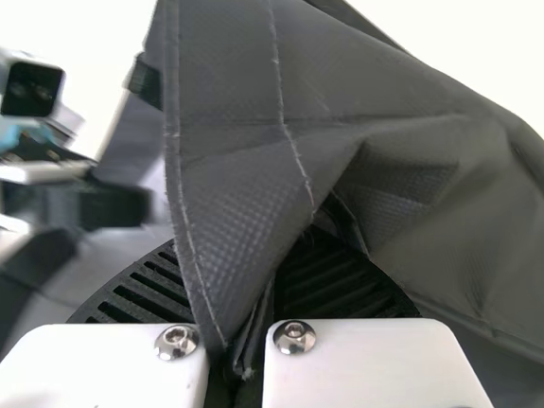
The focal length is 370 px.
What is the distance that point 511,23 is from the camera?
422mm

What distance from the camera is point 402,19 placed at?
500 millimetres

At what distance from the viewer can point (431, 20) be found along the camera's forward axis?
0.477m

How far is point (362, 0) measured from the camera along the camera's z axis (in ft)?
1.663

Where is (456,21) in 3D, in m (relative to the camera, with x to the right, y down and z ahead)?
(0.235, -0.233, 0.459)

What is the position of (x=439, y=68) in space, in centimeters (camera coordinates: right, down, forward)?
(25.0, -20.2, 54.1)

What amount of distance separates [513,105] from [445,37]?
137 millimetres

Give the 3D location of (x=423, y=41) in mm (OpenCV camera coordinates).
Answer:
(214, -230, 513)

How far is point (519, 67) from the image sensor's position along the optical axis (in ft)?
1.530

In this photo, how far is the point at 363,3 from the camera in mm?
512

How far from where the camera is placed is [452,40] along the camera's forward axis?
48.6 centimetres

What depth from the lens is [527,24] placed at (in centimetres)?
41.3

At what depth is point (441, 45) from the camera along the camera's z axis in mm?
504
